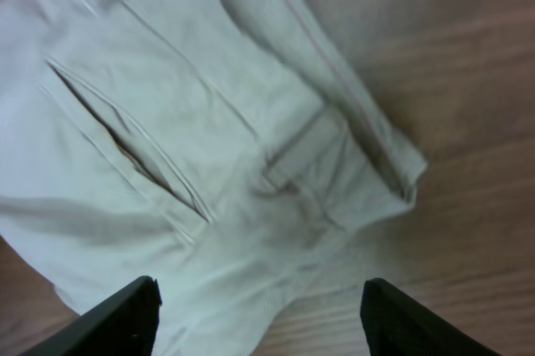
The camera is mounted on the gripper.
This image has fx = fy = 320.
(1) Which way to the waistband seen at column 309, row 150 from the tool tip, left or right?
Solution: Right
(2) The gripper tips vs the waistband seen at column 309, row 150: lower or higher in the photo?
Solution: Lower
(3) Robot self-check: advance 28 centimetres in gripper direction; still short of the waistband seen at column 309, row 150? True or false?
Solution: False
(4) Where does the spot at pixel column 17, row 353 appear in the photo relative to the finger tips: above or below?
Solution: Below
